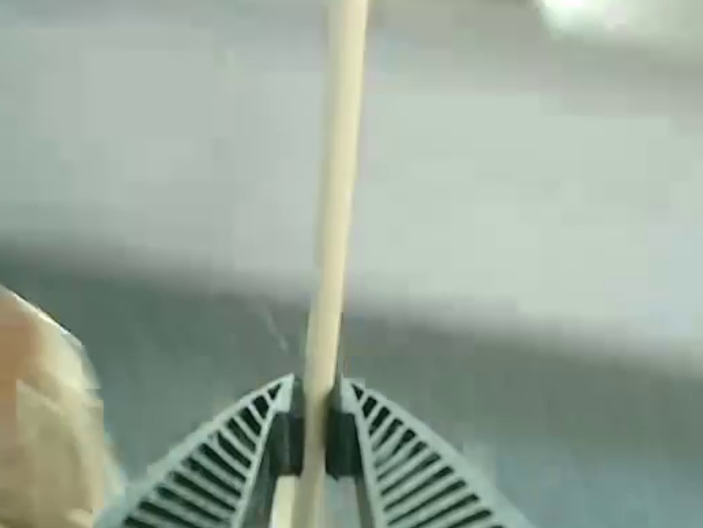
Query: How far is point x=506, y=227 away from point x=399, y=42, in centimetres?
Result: ~17.1 centimetres.
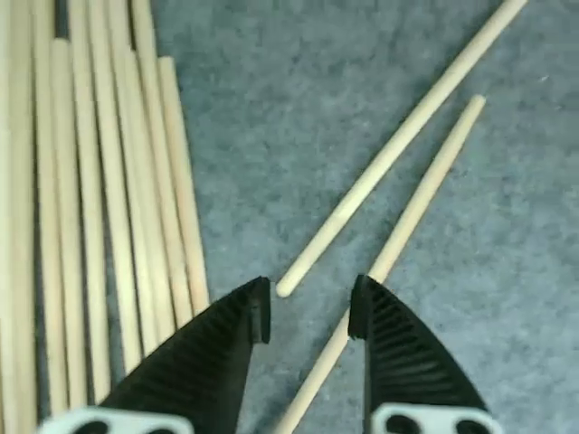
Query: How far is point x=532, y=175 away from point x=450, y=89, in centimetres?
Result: ~4.3 centimetres.
